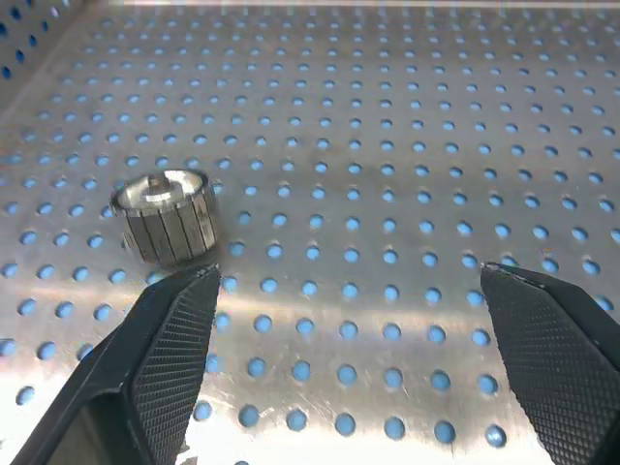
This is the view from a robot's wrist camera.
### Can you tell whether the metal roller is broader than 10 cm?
no

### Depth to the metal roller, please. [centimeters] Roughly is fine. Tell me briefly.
Relative to the camera, the metal roller sits at a depth of 16 cm.

